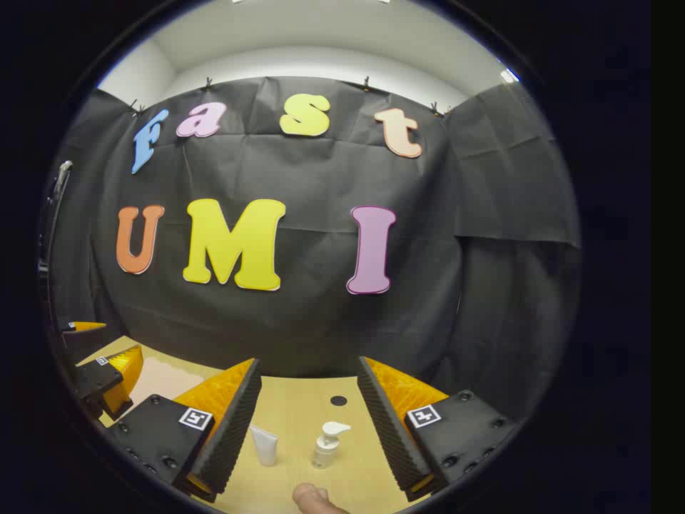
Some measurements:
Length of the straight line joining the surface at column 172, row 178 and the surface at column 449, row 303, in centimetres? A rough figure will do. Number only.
117
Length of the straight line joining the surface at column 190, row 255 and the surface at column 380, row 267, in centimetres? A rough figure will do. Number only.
61
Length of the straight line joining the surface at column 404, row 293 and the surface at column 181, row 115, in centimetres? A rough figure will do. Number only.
121
